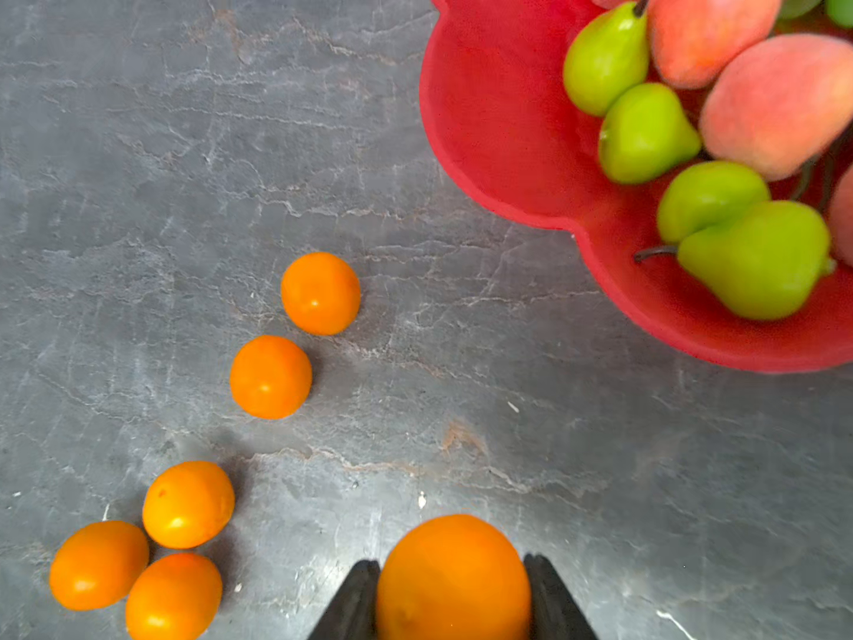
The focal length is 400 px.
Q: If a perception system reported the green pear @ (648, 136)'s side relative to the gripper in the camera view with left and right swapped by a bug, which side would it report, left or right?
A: left
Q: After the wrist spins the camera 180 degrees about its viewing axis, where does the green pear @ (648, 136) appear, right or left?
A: left
